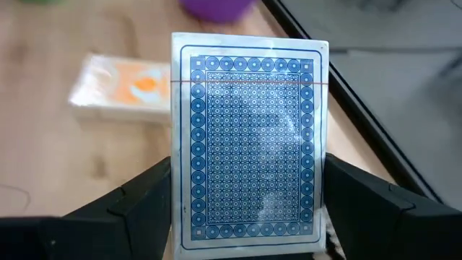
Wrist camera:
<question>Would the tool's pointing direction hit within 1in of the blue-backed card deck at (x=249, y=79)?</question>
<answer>no</answer>
